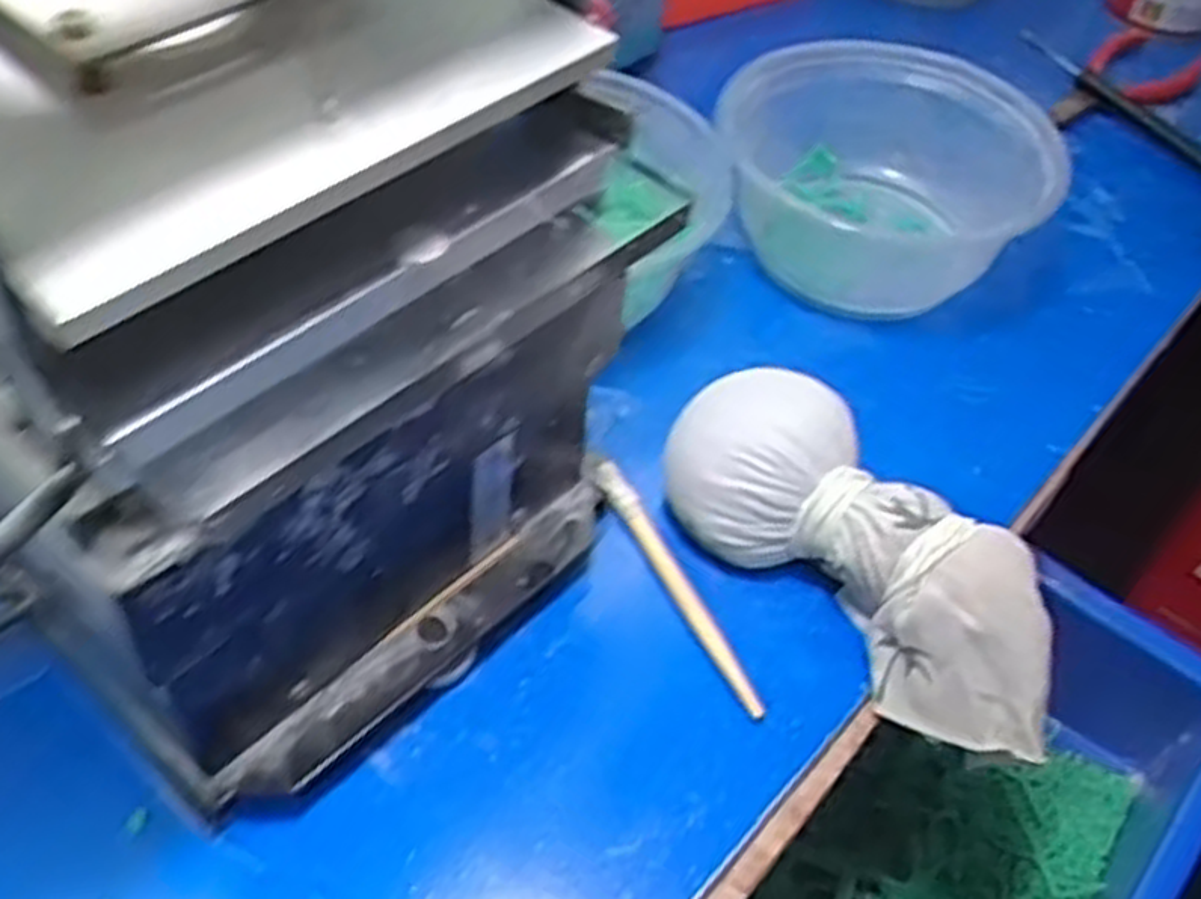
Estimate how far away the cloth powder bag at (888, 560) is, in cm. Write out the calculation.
Edge pixels: (677, 416), (1047, 711)
Actual size ≈ 14.8 cm
Size in pixels = sqrt((1047 - 677)^2 + (711 - 416)^2) = 473 px
Focal length ≈ 1140 px
Distance = focal length * actual size / size in pixels = 1140 * 14.8 / 473 = 35.7 cm
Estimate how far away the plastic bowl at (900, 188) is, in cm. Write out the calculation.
Edge pixels: (736, 172), (1072, 172)
Actual size ≈ 14.3 cm
Size in pixels = 1072 - 736 = 336 px
Distance = focal length * actual size / size in pixels = 1140 * 14.3 / 336 = 48.5 cm
